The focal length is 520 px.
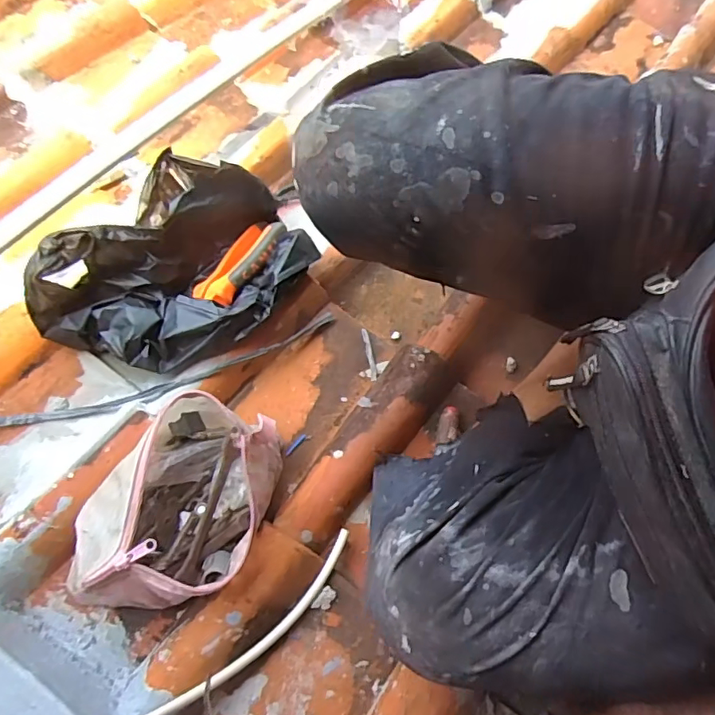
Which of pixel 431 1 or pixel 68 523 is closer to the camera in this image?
pixel 68 523

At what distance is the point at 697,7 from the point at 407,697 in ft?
4.509

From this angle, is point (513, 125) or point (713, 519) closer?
point (713, 519)

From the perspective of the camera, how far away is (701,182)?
0.974 ft

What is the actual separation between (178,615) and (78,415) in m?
0.229

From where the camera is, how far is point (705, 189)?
297mm

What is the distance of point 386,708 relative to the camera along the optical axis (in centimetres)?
44.4

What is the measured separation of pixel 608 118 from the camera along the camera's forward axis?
0.993 ft

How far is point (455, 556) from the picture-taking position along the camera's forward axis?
1.227 feet

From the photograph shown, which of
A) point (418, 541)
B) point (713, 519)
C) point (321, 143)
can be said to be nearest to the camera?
point (713, 519)

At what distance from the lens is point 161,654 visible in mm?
451

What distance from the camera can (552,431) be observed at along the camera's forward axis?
433 millimetres

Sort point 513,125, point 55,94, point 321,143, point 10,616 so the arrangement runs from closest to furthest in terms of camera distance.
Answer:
point 513,125, point 321,143, point 10,616, point 55,94

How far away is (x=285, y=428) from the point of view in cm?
58.0

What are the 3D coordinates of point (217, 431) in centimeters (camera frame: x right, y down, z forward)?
(-13.6, 7.2, 50.8)

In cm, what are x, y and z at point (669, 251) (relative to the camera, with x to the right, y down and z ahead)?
(18.8, -6.4, 31.5)

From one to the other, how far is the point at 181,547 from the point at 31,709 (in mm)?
150

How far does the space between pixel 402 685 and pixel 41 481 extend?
1.288 feet

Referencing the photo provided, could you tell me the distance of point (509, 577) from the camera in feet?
1.178

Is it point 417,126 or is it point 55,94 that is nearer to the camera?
point 417,126

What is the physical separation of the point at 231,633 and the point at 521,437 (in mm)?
300

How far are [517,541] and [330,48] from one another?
86.6 cm

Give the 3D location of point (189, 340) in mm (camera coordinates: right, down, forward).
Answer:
(-180, -18, 560)
